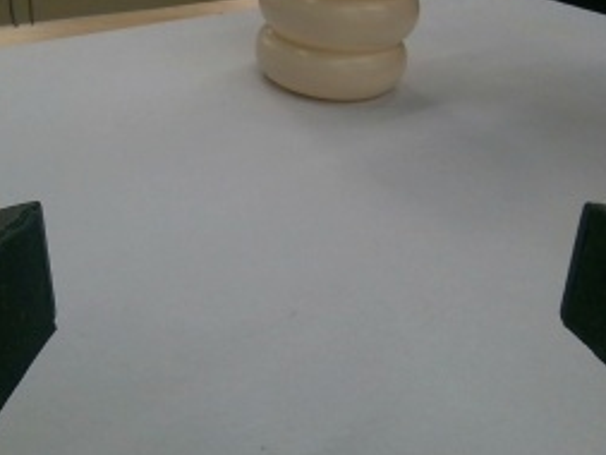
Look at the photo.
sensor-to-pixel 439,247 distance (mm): 234
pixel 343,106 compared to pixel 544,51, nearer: pixel 343,106
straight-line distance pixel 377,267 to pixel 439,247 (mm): 34
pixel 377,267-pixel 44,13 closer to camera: pixel 377,267
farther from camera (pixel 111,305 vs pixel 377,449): pixel 111,305
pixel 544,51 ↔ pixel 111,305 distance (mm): 442
